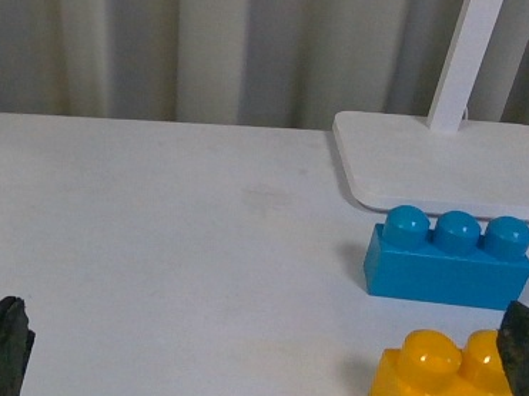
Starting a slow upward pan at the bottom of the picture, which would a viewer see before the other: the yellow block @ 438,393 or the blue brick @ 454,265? the yellow block
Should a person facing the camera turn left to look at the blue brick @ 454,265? yes
